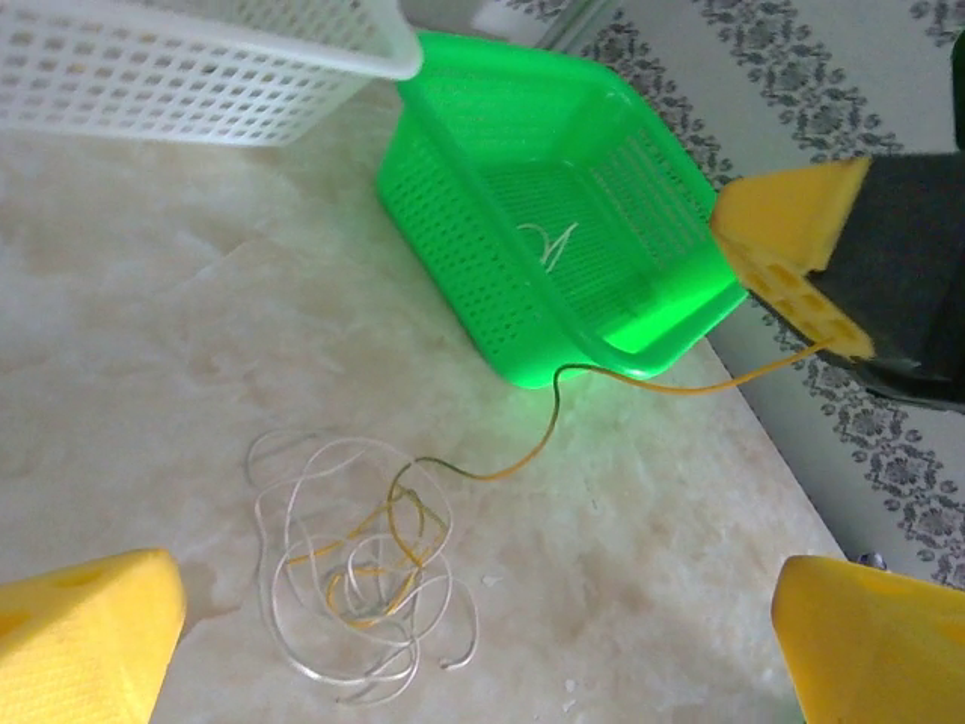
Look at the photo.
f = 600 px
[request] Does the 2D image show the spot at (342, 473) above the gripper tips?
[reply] Yes.
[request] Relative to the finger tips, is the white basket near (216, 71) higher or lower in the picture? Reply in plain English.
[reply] In the picture, the white basket near (216, 71) appears higher than the finger tips.
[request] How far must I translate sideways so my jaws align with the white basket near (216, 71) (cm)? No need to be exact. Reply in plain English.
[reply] I need to move sideways to line up with the white basket near (216, 71), and the move is 12 cm to the left.
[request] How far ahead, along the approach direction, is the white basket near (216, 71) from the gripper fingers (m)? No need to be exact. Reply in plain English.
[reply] The along-axis distance from the fingertips to the white basket near (216, 71) works out to 0.24 m.
